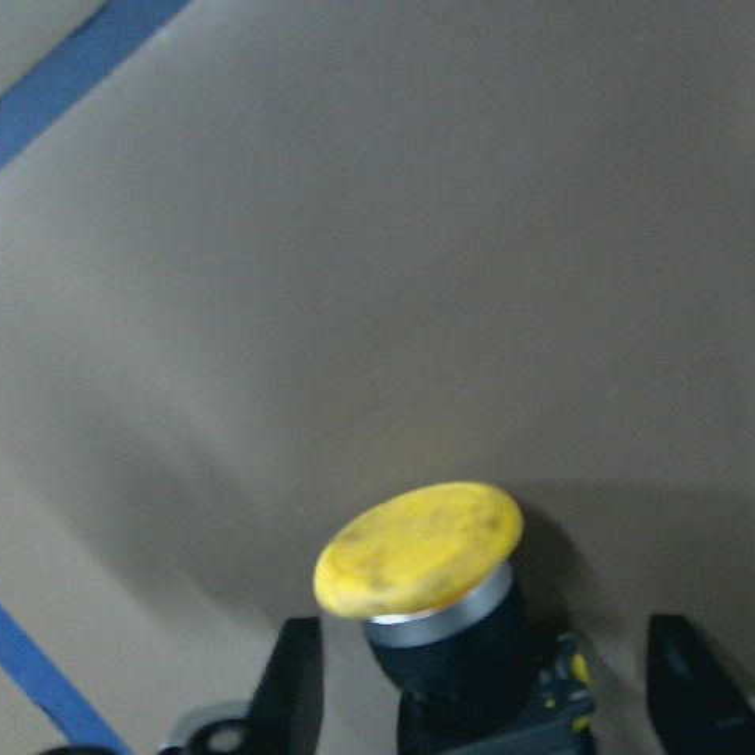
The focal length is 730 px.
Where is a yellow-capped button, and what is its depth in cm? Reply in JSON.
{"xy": [431, 543], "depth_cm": 13.0}
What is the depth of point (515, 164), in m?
0.14
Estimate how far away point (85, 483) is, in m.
0.15
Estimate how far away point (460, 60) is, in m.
0.14
